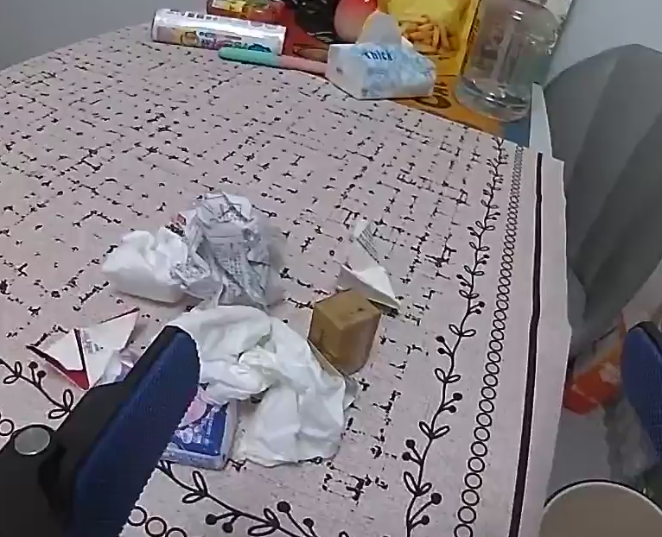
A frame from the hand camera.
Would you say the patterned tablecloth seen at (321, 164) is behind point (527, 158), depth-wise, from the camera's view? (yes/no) no
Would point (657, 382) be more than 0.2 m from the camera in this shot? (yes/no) no
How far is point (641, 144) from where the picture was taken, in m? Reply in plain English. Maybe 0.872 m.
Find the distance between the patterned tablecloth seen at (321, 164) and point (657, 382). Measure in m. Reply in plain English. Looks like 0.461 m.
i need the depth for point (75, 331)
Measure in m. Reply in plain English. Somewhere near 0.299 m.
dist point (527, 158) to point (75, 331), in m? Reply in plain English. Best guess: 0.574 m.
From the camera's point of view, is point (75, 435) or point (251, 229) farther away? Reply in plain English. Probably point (251, 229).
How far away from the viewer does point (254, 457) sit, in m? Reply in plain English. I'd estimate 0.269 m.
